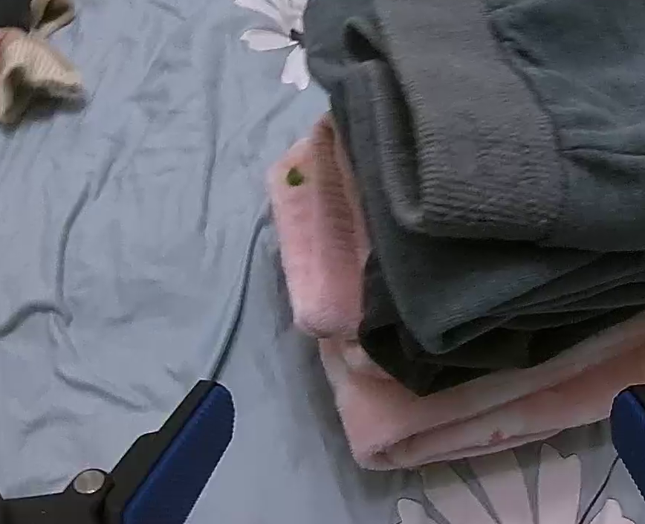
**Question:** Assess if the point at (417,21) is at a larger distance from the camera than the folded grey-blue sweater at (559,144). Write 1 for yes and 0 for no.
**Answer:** 1

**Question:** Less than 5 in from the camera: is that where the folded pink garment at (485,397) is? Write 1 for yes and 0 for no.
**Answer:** 0

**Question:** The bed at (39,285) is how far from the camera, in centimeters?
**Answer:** It's roughly 29.5 cm from the lens.

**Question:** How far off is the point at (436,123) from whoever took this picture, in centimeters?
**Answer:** Around 10.4 cm.

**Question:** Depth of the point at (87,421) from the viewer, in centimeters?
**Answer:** About 26.1 cm from the camera.

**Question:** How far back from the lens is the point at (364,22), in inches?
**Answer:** It's 6.3 in away.

